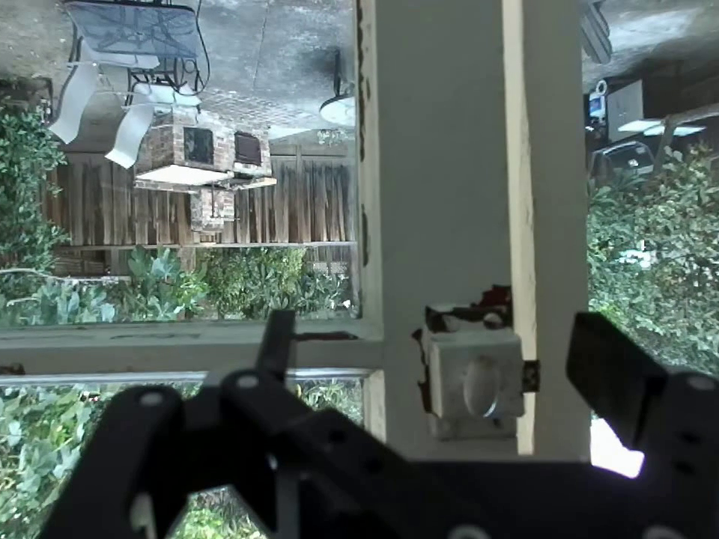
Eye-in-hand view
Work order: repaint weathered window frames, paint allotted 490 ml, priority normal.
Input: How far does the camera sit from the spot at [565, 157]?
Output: The range from the camera to the spot at [565, 157] is 308 millimeters.
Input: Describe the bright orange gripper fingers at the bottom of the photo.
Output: The gripper fingers are black, not bright orange.
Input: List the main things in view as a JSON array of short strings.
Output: ["black gripper", "window frame", "latch with a knob", "glass panes", "green plants", "fence", "brick structure", "patio table", "chairs", "paved ground"]
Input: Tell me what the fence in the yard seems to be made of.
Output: The fence seems to be made of upright wooden boards.
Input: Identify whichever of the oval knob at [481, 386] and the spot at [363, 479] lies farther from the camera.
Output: Seen from the camera, of the oval knob at [481, 386] and the spot at [363, 479] the further one is the oval knob at [481, 386].
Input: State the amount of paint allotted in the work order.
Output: 490 ml
